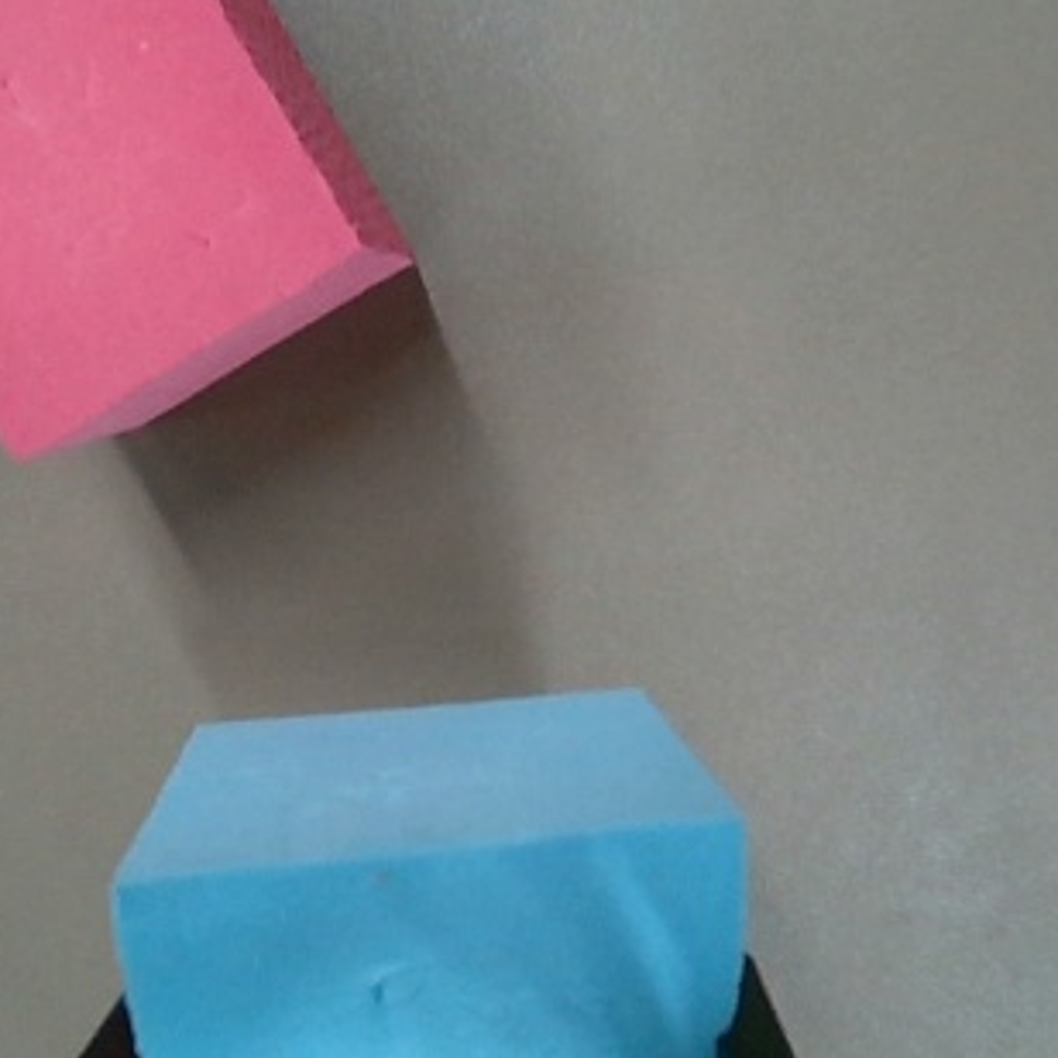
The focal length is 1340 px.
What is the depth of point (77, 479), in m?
0.257
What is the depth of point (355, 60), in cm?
24.0
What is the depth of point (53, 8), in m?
0.183
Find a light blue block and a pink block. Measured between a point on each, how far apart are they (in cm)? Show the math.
Light blue block: pixel (431, 939), depth ≈ 12.5 cm
Pink block: pixel (94, 163), depth ≈ 18.7 cm
Gap across the image ≈ 10.6 cm
Depth gap = 18.7 - 12.5 = 6.2 cm
Total distance = √(gap across the image² + depth gap²) = √(10.6² + 6.2²) = 12.3 cm
